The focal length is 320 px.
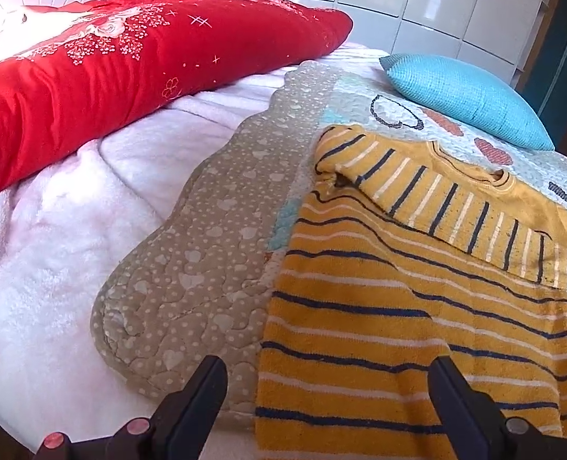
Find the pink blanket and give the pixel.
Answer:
[34,258]

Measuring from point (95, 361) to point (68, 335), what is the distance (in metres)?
0.031

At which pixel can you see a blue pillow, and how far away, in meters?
[469,95], 0.562 meters

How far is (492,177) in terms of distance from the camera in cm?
41.0

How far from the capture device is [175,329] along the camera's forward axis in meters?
0.176

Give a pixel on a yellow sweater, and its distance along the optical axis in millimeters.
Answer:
[401, 326], 184 millimeters

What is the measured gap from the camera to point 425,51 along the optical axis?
1.720 m

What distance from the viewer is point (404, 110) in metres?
0.564

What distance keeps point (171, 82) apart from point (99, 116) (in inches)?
4.80

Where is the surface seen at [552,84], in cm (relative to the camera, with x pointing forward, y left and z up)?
(206.2, -245.6, 155.0)

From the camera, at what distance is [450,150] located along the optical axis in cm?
47.2

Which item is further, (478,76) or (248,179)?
(478,76)

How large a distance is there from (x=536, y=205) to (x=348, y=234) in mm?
345

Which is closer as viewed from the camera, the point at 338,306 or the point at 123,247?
the point at 338,306

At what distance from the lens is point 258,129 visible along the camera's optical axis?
393 mm

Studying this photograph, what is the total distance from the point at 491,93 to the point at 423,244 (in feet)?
1.752

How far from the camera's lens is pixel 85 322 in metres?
0.177

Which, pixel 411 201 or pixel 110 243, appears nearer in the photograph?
pixel 110 243

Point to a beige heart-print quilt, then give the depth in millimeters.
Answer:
[206,258], 232 millimeters

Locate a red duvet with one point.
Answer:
[44,75]

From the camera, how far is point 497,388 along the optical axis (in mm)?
158

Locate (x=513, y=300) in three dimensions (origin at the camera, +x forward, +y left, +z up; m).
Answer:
(0.224, -0.200, -0.056)
